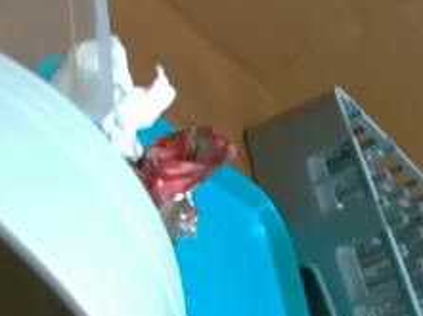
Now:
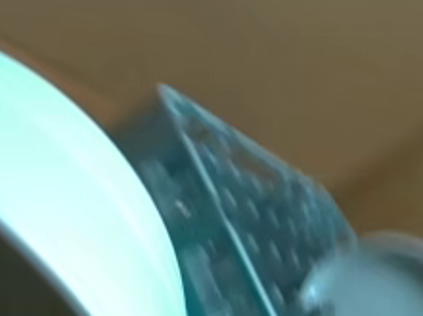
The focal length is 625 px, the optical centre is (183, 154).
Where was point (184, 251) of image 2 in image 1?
[338, 247]
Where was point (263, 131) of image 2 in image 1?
[415, 150]
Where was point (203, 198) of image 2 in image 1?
[364, 198]
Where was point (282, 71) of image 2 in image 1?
out of view
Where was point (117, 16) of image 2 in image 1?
[297, 14]
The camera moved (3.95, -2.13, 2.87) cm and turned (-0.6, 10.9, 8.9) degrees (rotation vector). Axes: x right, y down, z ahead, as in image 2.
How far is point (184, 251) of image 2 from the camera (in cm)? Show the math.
Match in image 1: (338, 247)
Lens distortion: small
Without the rotation = (338, 247) rotated by (0.6, -10.9, -8.9) degrees = (228, 222)
Shift in x = 228 - 184 = 44 px
Pixels from centre = 228 - 183 = 45 px
Depth = (focal length × move right - pixels from centre × move ahead) / shift = (625 × 3.95 - 45 × 2.87) / 44 = (2468.75 - 129.15) / 44 = 2339.6 / 44 = 53.2 cm
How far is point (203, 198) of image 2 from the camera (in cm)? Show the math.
Match in image 1: (364, 198)
Lens distortion: small
Without the rotation = (364, 198) rotated by (0.6, -10.9, -8.9) degrees = (245, 172)
Shift in x = 245 - 203 = 42 px
Pixels from centre = 245 - 183 = 62 px
Depth = (focal length × move right - pixels from centre × move ahead) / shift = (625 × 3.95 - 62 × 2.87) / 42 = (2468.75 - 177.94) / 42 = 2290.81 / 42 = 54.5 cm
